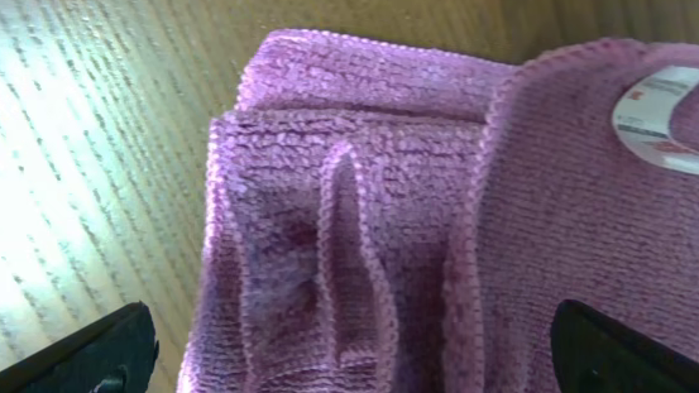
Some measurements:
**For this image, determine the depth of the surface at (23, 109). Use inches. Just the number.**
4.5

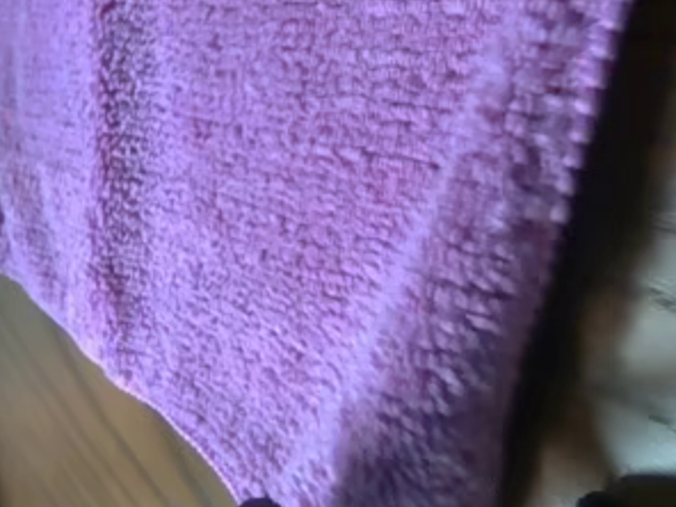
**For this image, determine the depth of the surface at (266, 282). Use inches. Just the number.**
5.7

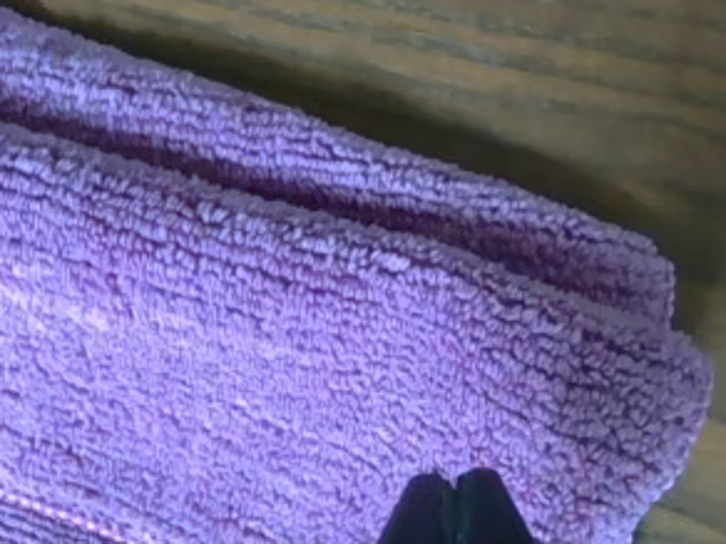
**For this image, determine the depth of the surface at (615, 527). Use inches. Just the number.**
5.3

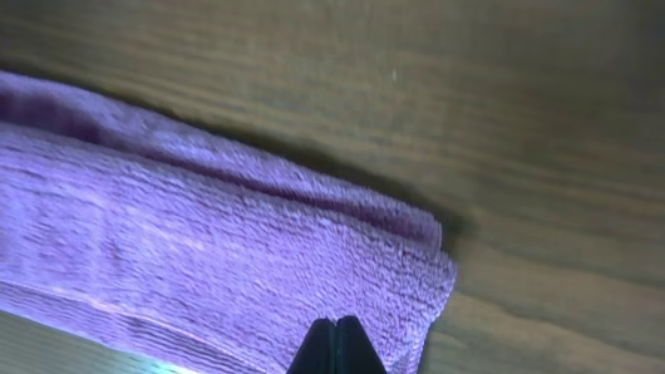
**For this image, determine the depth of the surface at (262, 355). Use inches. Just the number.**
6.9

